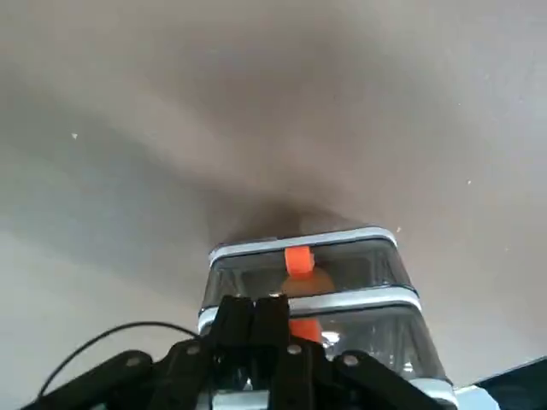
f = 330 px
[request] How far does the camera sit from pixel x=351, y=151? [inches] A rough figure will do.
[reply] Close to 7 inches.
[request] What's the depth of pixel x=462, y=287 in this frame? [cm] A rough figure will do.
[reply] Looks like 26 centimetres.
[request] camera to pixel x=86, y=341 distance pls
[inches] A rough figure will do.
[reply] That's 13 inches.
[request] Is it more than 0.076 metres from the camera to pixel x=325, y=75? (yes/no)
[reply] yes
